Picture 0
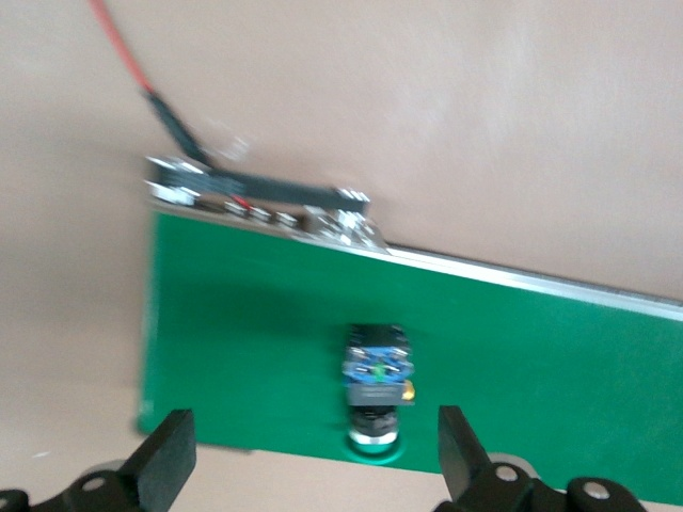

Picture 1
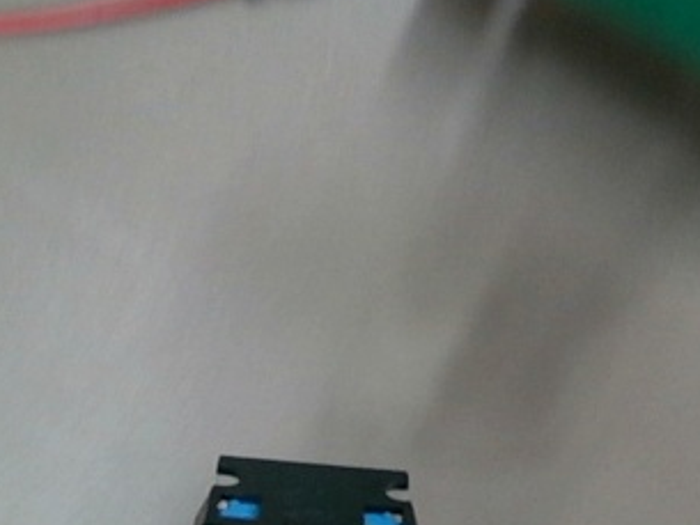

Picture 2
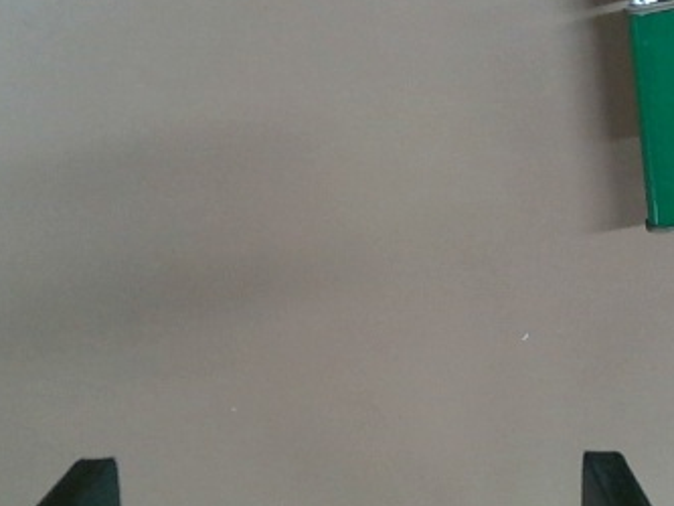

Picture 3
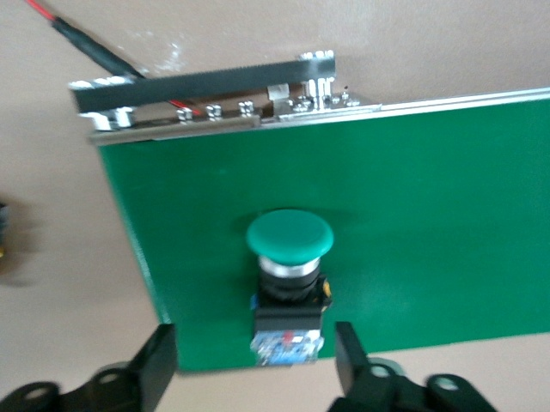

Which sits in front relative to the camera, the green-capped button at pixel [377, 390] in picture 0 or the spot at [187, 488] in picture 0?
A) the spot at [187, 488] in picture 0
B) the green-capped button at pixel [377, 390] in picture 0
B
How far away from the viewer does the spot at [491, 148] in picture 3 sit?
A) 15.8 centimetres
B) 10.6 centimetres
A
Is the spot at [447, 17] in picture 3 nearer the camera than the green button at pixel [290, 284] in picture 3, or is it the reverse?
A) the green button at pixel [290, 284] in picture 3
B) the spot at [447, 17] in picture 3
A
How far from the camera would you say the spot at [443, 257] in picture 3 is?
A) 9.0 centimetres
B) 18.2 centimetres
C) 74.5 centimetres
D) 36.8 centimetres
B
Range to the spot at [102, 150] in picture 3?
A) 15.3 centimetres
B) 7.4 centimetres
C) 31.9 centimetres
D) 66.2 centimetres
A
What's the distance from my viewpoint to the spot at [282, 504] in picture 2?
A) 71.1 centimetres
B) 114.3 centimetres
A
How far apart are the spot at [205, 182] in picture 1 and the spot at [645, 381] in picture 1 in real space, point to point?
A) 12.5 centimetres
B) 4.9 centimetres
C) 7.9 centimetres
A
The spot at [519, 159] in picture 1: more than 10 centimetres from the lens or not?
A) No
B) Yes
B
